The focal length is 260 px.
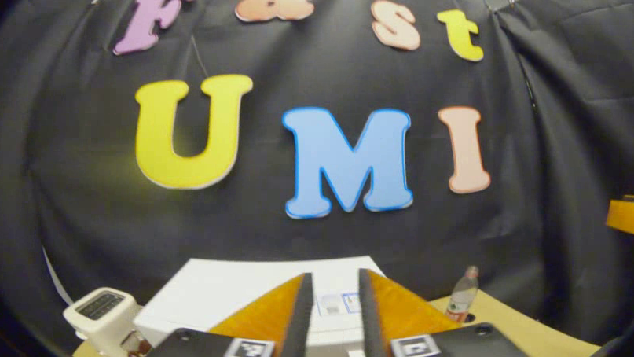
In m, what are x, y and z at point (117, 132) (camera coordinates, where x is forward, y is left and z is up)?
(0.526, 0.560, 0.131)

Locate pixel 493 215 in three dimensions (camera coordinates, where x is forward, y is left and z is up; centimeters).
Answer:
(70.1, -60.2, -15.8)

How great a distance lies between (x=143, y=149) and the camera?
543 millimetres

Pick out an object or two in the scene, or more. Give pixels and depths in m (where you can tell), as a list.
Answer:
- wooden table [558, 346]
- microwave oven [204, 296]: 0.368 m
- small white toaster-like appliance [102, 321]

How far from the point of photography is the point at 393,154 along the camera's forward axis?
68.0 cm

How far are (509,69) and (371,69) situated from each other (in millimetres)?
672

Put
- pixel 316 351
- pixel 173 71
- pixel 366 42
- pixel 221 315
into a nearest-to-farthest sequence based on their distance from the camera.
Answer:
1. pixel 316 351
2. pixel 221 315
3. pixel 173 71
4. pixel 366 42

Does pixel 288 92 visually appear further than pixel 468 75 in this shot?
No

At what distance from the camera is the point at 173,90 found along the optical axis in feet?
1.872

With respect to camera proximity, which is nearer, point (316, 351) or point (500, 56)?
point (316, 351)

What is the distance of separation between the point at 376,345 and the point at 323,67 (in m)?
0.721

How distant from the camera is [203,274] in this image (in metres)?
0.458

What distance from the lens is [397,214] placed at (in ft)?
2.209

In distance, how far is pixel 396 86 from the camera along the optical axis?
68.4 centimetres

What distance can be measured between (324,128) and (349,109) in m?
0.094

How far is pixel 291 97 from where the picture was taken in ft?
2.096

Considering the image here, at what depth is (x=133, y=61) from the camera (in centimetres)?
54.3

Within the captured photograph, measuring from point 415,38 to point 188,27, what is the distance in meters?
0.773
